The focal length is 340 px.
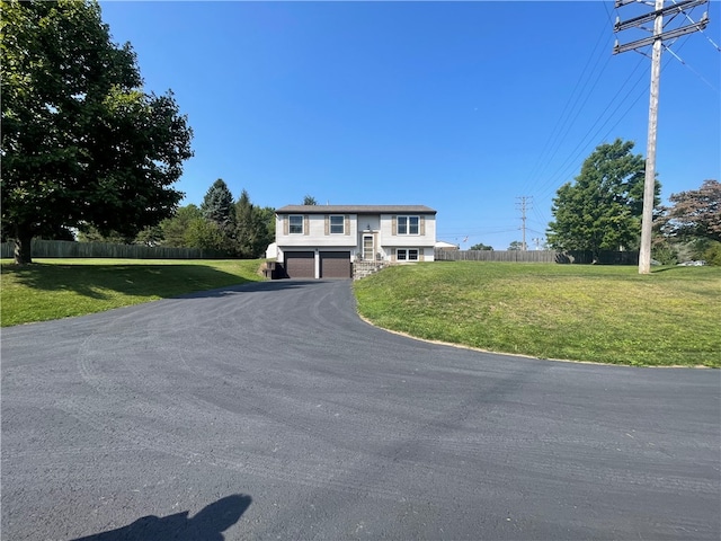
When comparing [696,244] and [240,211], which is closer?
[696,244]

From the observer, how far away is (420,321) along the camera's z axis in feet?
27.9

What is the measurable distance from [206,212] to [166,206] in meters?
36.8

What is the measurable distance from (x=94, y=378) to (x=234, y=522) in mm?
3624

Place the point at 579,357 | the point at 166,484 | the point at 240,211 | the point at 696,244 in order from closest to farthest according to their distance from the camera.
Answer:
the point at 166,484
the point at 579,357
the point at 696,244
the point at 240,211

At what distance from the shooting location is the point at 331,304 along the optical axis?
11625mm

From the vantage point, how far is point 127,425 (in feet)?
10.5

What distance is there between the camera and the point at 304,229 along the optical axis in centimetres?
2728

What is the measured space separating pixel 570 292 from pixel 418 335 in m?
6.52

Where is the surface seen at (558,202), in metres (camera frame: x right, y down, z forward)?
(23.27, -8.02, 39.94)

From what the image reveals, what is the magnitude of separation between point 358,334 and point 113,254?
44971mm

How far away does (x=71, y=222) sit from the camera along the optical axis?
1419 centimetres

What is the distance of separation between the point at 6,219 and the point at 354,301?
1289 cm

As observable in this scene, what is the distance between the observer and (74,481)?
240 cm

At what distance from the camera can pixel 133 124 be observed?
13.3 meters

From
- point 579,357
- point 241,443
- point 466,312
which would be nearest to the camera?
point 241,443

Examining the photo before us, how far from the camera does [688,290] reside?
36.5ft

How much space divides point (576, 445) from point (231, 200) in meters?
53.6

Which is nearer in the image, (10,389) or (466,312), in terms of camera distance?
(10,389)

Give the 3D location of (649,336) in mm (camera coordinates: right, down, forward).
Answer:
(5915, 1349, 6945)

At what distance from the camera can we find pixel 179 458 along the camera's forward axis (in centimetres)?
269

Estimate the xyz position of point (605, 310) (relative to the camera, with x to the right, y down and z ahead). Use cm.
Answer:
(644, 105, 891)

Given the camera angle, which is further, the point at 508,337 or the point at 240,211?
the point at 240,211
